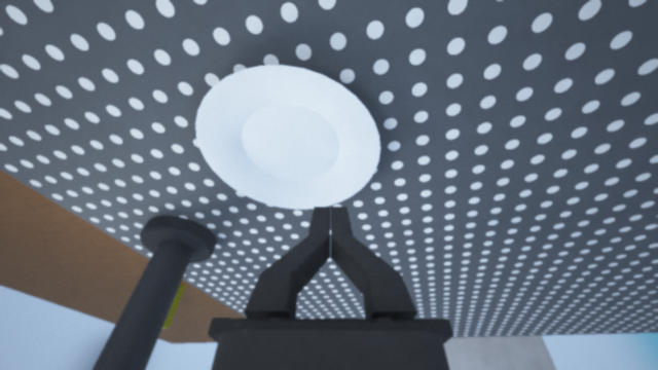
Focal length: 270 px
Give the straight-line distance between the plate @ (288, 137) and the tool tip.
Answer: Approximately 4.5 inches.
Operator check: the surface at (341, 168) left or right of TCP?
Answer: Looks like right.
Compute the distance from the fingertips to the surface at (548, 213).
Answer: Looks like 11.3 inches.
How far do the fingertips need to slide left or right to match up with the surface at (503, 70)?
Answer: I'd say 4.6 inches right.
